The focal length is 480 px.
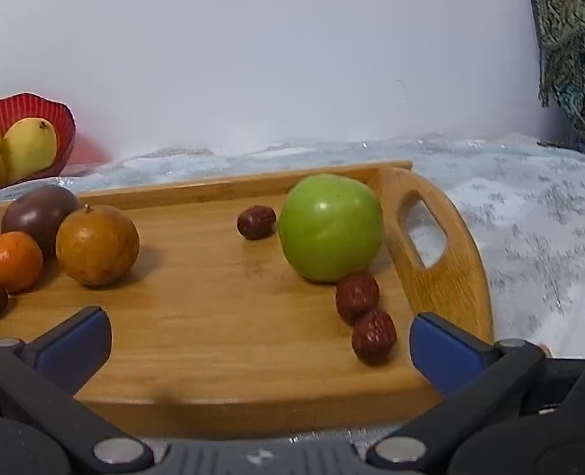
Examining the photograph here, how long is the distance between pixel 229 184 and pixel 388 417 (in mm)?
266

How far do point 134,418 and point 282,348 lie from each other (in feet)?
0.256

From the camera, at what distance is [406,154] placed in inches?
20.68

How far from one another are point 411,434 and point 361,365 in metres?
0.146

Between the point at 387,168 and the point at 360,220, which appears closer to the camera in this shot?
the point at 360,220

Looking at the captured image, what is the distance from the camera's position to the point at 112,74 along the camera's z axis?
26.74 inches

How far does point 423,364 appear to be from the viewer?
131 mm

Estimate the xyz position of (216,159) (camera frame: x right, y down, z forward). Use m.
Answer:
(-0.095, -0.098, 0.597)

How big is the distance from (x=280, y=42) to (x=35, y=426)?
67.9 centimetres

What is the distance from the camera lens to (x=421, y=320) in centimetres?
13.4

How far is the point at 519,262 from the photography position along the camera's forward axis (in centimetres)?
27.9

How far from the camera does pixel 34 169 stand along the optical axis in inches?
21.10

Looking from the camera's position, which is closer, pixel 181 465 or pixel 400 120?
pixel 181 465

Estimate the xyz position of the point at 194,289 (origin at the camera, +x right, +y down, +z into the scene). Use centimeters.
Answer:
(-5.8, 3.1, 27.9)

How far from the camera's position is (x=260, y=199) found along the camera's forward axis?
0.397 m

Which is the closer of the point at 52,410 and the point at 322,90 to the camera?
the point at 52,410

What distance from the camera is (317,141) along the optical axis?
723 millimetres

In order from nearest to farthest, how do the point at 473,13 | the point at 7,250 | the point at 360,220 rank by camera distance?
1. the point at 360,220
2. the point at 7,250
3. the point at 473,13

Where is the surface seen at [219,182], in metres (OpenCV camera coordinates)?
(-0.061, -0.046, 0.400)

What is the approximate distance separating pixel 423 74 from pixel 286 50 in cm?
21.1

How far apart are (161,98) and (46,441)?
70.6cm

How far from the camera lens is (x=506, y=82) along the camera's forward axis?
68.3cm

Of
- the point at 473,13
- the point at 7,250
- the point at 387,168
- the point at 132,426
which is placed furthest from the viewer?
the point at 473,13
